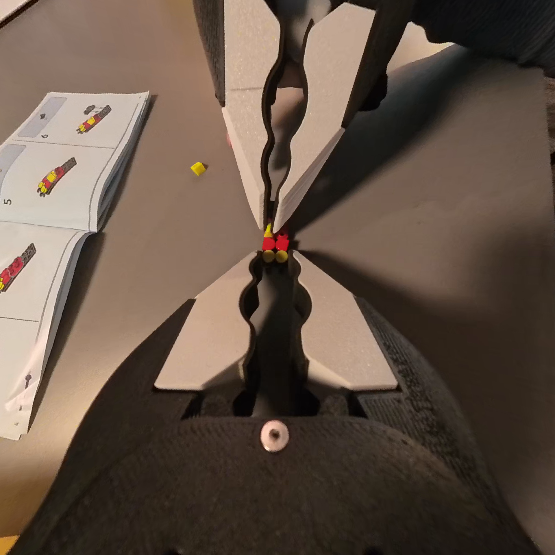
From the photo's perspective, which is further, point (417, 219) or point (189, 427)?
point (417, 219)

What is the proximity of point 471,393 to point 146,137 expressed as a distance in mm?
288

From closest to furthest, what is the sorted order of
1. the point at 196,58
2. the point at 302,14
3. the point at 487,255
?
1. the point at 302,14
2. the point at 487,255
3. the point at 196,58

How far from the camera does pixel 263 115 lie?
11.2cm

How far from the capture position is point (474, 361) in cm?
12.9

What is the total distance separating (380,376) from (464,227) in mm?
139

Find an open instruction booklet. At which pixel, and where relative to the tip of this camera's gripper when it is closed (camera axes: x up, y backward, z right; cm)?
(60, 180), offset (5.8, -2.3, -16.4)

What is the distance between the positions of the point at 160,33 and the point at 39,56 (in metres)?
0.13

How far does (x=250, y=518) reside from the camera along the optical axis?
0.04m

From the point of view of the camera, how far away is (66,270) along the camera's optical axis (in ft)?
0.50

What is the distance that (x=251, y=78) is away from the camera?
0.351 feet

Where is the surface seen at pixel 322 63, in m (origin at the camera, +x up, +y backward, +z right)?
(0.094, -0.102, 0.020)

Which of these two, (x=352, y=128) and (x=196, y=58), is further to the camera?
(x=196, y=58)

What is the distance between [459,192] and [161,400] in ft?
0.67

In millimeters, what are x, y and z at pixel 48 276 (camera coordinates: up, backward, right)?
(0, -152, -149)

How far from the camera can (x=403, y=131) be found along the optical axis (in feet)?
0.58

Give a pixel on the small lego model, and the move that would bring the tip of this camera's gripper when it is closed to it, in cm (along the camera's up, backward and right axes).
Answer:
(274, 244), offset (0.6, 0.5, -0.2)

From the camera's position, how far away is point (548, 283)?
0.14 m

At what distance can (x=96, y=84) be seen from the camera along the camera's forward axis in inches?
8.61
